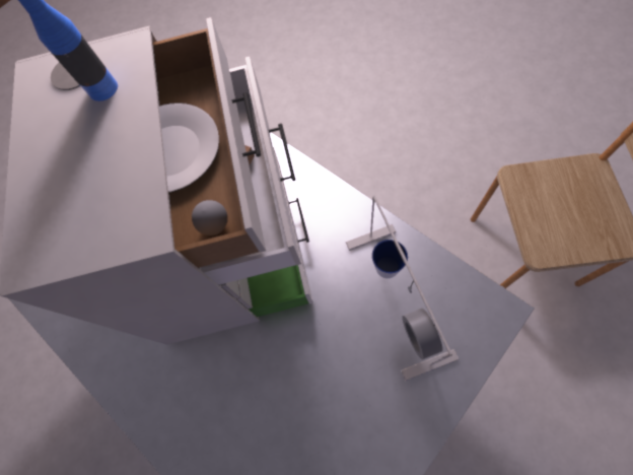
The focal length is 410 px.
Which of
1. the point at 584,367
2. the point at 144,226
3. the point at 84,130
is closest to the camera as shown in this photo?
the point at 144,226

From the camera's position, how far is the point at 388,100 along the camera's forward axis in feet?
7.693

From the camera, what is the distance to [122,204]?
69.6 centimetres

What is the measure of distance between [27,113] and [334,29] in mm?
2204

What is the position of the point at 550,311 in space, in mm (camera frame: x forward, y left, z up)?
(1828, -1050, -331)

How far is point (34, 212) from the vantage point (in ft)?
2.319

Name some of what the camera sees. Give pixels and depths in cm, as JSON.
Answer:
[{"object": "cup", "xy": [389, 258], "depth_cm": 106.5}, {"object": "ball", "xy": [209, 217], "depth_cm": 73.5}]

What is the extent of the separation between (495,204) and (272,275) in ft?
4.359

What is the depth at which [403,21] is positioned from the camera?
2561 mm

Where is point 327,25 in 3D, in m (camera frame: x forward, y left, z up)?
(2.611, -0.068, 1.361)

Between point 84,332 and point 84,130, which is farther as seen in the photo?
point 84,332

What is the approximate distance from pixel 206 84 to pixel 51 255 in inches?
19.74

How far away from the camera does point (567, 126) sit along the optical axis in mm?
2170

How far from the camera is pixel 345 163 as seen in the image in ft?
7.269

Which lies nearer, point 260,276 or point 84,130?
point 84,130

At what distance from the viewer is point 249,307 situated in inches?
43.05

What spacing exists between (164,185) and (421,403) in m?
0.865

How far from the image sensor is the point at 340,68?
2469 millimetres
